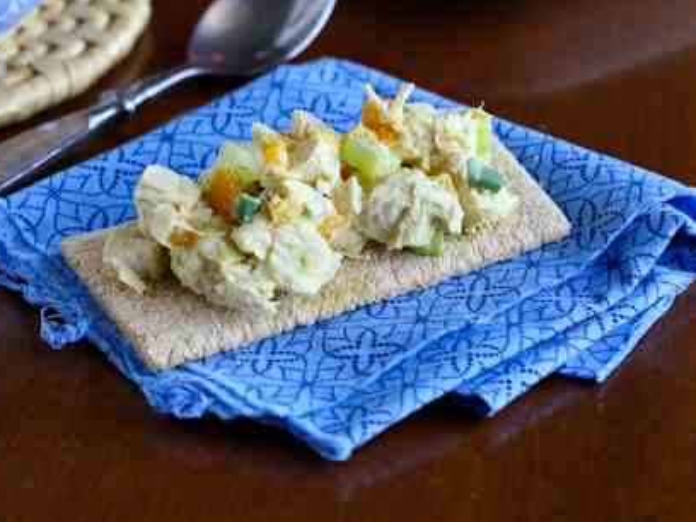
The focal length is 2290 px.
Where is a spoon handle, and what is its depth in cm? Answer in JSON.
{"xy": [36, 150], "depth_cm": 53.6}
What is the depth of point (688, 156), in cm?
54.6
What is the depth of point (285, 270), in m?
0.467
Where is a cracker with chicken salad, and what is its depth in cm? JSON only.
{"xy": [311, 229], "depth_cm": 47.0}
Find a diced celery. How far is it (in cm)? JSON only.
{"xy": [369, 157], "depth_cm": 48.4}
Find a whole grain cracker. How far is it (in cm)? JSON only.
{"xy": [352, 289], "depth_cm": 48.2}
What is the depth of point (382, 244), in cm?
48.9
